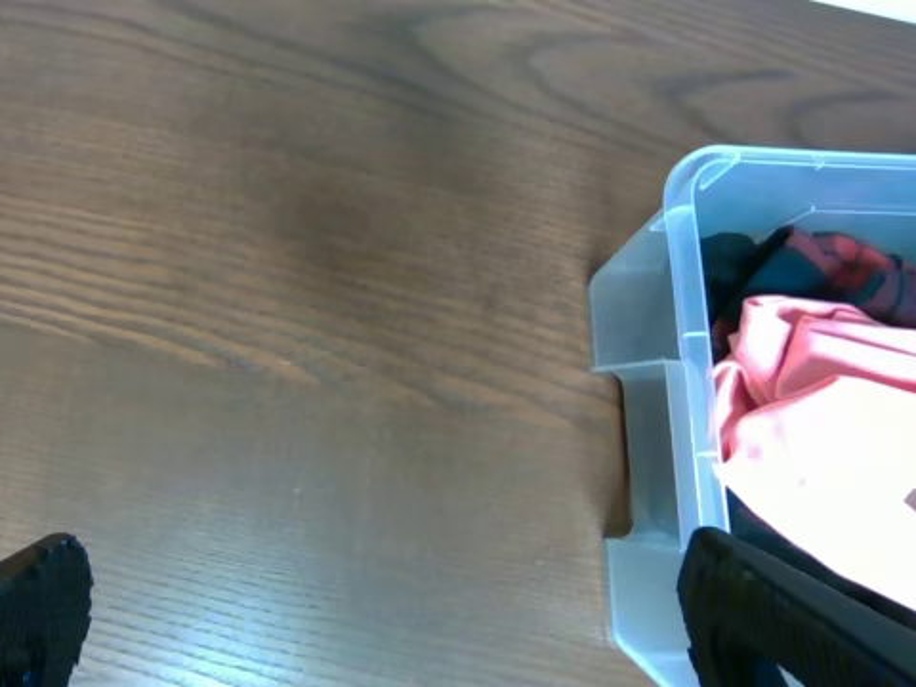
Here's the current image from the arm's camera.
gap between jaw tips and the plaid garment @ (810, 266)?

Around 32.2 cm, I'd say.

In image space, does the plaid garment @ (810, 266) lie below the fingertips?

No.

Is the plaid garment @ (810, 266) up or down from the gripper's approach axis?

In the tool frame, pointing straight at the plaid garment @ (810, 266) requires the gripper to move down.

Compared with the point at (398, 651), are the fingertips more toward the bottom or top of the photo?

The fingertips are nearer the top of the photo than the point at (398, 651).

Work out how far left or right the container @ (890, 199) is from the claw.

Roughly 25.8 cm to the right for the container @ (890, 199).

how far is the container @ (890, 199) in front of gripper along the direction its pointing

I'd say 23.5 cm.

